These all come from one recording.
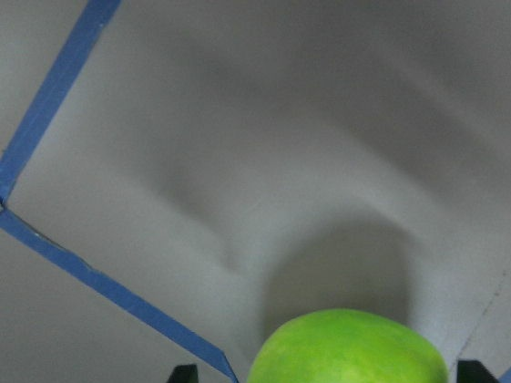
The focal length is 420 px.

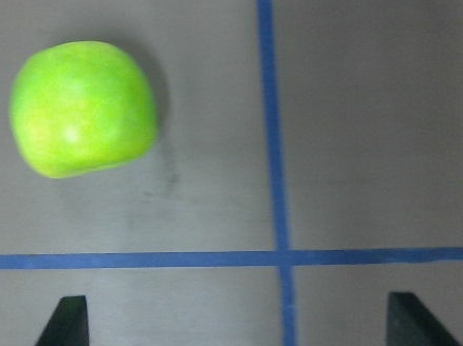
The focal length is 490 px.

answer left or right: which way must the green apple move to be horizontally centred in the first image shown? Left
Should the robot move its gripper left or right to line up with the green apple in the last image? Left
